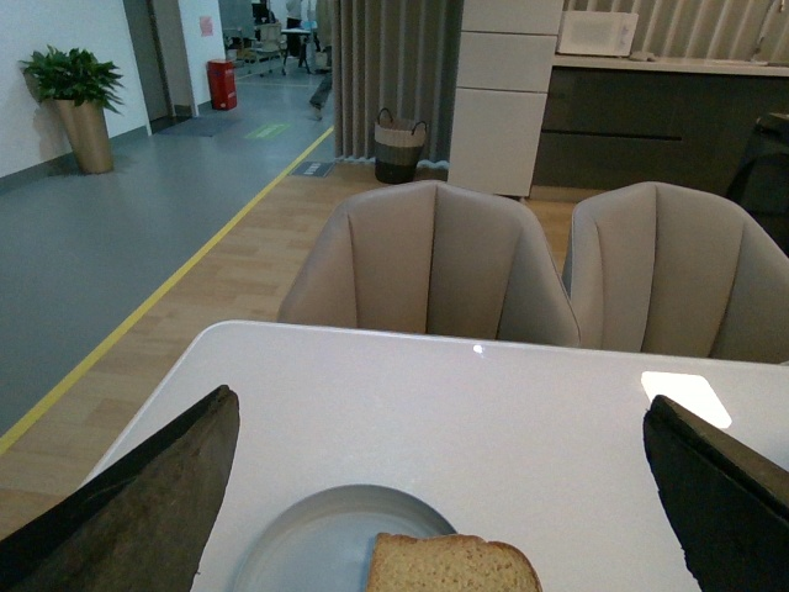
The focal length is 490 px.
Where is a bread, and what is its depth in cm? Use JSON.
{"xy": [453, 569], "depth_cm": 39.3}
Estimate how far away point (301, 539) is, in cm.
44.8
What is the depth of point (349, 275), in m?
0.829
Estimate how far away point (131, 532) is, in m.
0.066
